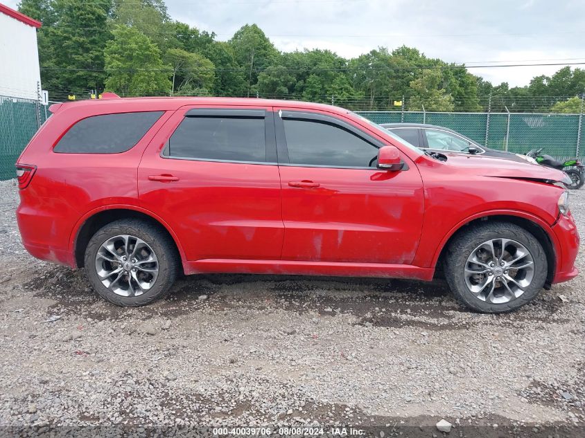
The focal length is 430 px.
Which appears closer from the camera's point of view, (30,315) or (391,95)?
(30,315)

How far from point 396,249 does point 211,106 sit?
205cm

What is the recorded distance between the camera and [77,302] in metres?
4.01

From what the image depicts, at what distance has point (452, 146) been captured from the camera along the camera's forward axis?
9393mm

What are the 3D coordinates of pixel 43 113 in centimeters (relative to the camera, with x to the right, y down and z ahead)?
(-779, -332, 1346)

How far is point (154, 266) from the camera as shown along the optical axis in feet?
12.6

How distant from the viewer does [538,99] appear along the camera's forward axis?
4005 cm

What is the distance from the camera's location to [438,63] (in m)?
74.7

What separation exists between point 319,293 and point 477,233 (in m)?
1.53

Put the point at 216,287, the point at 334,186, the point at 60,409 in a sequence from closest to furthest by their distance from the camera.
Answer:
the point at 60,409 → the point at 334,186 → the point at 216,287

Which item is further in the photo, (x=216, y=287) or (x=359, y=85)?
(x=359, y=85)

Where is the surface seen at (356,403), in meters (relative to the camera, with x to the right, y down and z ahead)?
(0.38, 1.11, 2.58)

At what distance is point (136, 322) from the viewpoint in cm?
360

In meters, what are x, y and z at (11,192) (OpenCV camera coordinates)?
(-6.62, -0.64, 10.14)

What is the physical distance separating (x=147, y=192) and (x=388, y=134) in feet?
7.02

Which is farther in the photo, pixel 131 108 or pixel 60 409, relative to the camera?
pixel 131 108

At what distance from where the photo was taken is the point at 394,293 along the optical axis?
4200mm

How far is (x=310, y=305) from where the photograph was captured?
392 cm

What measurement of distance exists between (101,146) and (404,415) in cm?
322

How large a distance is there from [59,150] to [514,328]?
4189 millimetres

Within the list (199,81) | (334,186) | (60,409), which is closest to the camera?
(60,409)

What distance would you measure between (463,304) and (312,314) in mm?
1357

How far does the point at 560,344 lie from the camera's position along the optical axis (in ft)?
10.8
